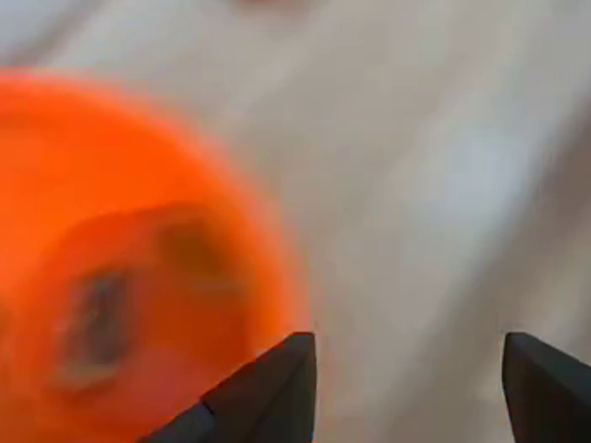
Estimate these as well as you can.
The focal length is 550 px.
The gripper's remaining advance to be level with the orange bucket @ [12, 245] is 0.114m.
I need to move sideways to line up with the orange bucket @ [12, 245], and the move is 0.156m to the left.
